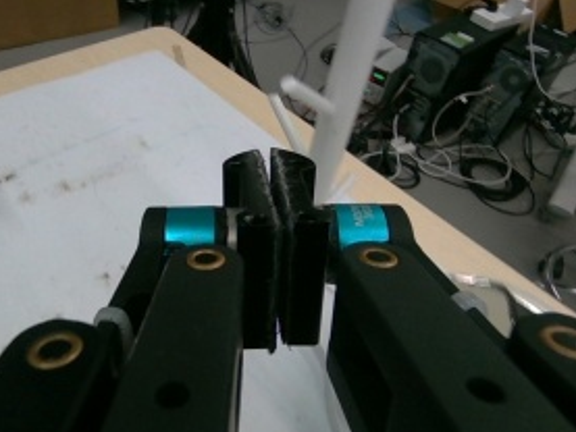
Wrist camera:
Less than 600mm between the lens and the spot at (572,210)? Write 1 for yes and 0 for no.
0
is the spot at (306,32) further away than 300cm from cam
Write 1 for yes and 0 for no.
0
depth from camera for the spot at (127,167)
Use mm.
About 457mm from the camera.
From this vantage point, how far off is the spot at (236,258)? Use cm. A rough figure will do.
Around 8cm.
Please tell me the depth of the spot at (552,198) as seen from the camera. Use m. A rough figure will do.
The spot at (552,198) sits about 1.49m away.
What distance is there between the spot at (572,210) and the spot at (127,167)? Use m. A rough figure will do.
It's about 1.43m.
